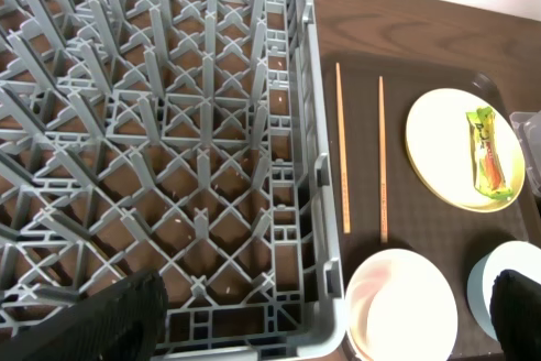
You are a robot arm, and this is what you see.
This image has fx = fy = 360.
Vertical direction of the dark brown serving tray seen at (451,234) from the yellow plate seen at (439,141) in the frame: down
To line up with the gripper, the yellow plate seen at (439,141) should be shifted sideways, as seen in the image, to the left.
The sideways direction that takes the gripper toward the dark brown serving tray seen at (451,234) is right.
